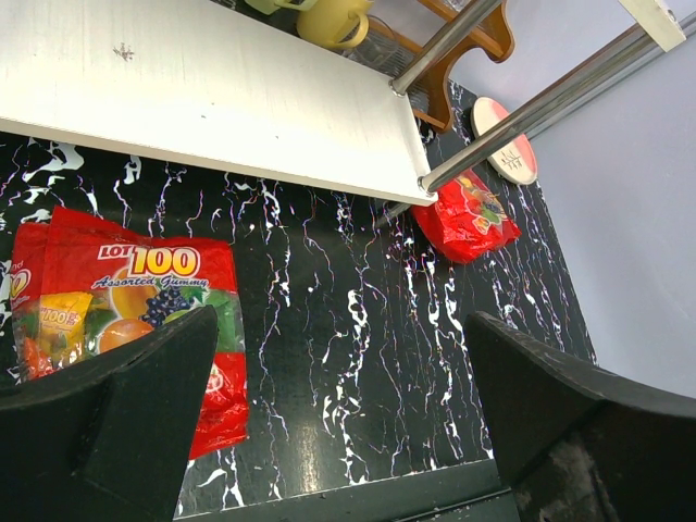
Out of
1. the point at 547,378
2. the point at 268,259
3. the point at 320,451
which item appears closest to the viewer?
the point at 547,378

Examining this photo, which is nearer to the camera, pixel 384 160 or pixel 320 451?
pixel 320 451

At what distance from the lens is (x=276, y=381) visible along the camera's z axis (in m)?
0.396

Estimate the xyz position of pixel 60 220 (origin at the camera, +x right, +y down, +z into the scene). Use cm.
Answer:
(-21.9, -3.4, 31.7)

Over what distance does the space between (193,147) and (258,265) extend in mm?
130

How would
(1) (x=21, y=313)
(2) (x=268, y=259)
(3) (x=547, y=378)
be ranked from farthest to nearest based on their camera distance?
1. (2) (x=268, y=259)
2. (1) (x=21, y=313)
3. (3) (x=547, y=378)

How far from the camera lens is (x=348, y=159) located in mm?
474

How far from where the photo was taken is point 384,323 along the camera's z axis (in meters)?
0.504

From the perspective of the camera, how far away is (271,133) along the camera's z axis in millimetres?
418

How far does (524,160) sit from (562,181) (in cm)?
11.2

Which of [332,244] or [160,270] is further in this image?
[332,244]

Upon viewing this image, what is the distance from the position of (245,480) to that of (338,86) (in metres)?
0.435

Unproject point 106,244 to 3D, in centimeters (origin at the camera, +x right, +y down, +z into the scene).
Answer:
(-17.5, -1.5, 30.2)

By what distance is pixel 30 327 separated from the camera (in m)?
0.264

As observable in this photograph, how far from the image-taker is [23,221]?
0.320m

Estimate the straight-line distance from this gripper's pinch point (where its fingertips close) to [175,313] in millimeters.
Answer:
188

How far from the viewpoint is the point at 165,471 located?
10.4 cm

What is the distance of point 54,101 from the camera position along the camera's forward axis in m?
0.302

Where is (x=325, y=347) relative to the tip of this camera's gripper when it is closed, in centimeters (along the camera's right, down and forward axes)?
(-2.3, 6.7, 29.4)

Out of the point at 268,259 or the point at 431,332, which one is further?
the point at 431,332

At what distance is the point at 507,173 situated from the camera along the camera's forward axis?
0.839 m

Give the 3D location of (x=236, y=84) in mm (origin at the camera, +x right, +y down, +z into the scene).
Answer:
(-111, -178, 415)

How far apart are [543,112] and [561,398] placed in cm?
41.4

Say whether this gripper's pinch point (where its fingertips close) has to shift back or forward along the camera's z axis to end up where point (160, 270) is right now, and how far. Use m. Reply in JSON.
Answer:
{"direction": "forward", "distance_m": 0.155}

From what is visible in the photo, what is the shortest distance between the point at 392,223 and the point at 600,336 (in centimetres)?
54.3

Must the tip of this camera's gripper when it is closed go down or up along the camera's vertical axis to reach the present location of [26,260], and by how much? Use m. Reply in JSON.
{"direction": "up", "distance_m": 0.022}

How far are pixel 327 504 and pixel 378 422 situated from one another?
0.096 metres
